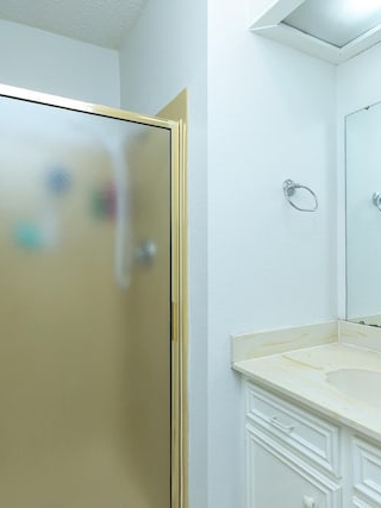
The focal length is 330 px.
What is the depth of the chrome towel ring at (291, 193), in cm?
143.8
